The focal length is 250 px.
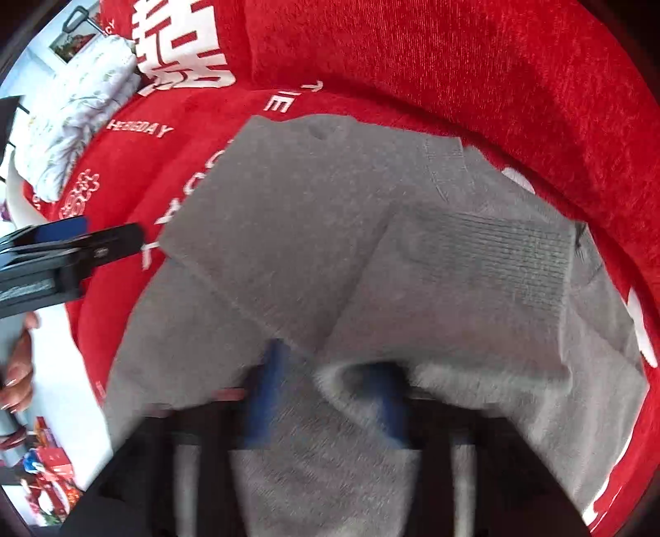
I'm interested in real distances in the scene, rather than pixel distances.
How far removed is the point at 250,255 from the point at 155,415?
0.107 metres

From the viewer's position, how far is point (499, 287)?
0.334ft

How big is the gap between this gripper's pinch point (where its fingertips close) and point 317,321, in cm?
1.7

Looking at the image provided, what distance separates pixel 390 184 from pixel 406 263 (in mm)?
64

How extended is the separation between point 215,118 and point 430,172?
0.957 ft

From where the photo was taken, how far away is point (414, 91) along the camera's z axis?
0.154 m

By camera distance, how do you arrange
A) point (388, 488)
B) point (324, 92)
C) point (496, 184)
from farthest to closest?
point (324, 92) > point (496, 184) > point (388, 488)

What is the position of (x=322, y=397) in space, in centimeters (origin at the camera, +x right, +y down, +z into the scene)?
(-0.1, 6.4, 12.9)

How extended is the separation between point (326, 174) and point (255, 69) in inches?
9.94

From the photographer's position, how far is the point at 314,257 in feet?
0.473

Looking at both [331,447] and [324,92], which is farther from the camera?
[324,92]

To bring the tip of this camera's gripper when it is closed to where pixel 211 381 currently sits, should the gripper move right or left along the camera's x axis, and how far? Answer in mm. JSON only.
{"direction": "left", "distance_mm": 70}

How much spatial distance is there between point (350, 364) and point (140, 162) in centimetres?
39.5

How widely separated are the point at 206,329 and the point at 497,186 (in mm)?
231

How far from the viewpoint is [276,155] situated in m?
0.174

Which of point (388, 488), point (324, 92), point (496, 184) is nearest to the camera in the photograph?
point (388, 488)

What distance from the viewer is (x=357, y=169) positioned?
16.3 cm

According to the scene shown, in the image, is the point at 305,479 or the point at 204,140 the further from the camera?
the point at 204,140

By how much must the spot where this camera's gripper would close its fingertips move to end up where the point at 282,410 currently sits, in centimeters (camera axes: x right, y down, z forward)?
(-2.5, 3.7, 0.0)

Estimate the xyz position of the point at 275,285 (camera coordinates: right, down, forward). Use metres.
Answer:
(-0.027, 0.002, 0.142)

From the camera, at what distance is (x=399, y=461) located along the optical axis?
0.361ft

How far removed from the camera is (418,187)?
15.5 centimetres

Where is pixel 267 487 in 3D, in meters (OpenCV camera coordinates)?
(-0.034, 0.126, 0.114)

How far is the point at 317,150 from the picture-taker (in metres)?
0.172

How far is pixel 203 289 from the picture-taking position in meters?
0.150

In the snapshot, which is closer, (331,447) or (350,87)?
(331,447)

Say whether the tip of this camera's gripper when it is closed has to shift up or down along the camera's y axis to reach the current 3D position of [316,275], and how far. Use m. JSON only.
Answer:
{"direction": "up", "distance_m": 0.040}
